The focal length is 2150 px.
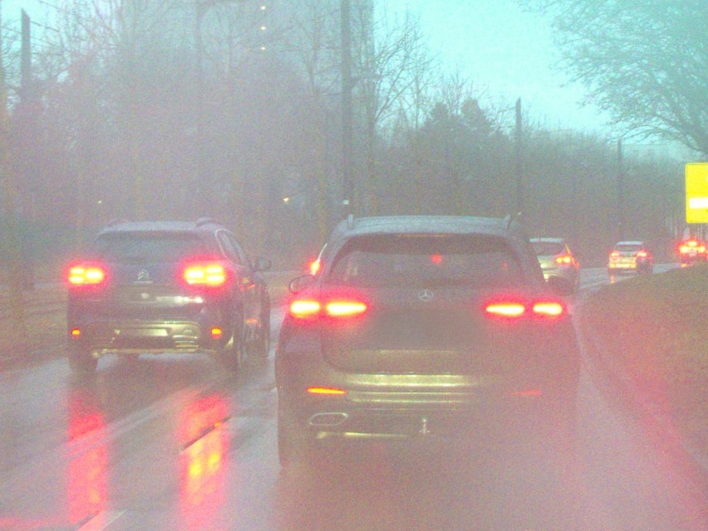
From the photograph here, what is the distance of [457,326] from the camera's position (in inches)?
485

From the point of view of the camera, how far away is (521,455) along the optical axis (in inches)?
481

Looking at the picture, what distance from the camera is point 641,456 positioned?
1226cm

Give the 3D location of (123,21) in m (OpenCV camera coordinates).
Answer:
(-4.08, -4.31, 38.28)

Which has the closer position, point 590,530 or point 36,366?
point 590,530

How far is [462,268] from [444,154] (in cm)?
66

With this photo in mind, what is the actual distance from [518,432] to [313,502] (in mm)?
1232

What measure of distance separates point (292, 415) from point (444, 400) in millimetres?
874

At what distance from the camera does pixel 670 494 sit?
12357 millimetres

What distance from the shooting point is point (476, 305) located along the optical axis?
483 inches

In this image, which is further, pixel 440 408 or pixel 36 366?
pixel 36 366

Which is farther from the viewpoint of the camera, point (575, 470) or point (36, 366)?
point (36, 366)

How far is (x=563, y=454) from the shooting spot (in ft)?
40.1

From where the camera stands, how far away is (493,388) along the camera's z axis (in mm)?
12240

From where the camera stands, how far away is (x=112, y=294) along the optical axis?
72.7 feet

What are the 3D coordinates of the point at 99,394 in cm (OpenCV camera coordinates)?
(-262, 133, 2224)

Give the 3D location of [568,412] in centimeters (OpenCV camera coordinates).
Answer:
(122, 83, 1224)

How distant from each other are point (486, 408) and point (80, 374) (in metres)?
10.6

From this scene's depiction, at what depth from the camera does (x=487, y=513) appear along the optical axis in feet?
40.1

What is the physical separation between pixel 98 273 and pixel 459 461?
1042 cm

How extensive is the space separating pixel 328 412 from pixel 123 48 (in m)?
26.3
